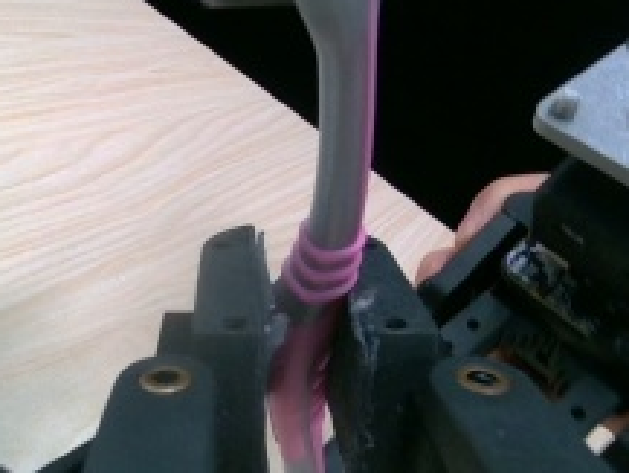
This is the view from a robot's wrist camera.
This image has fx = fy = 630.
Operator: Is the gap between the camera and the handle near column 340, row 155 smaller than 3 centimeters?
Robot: No.
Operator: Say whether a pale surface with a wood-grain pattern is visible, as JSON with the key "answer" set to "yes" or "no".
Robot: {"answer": "yes"}
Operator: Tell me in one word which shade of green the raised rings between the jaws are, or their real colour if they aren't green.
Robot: Pink
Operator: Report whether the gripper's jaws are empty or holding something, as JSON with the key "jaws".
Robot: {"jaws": "holding something"}
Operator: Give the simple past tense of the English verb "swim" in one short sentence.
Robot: The simple past tense of "swim" is "swam".
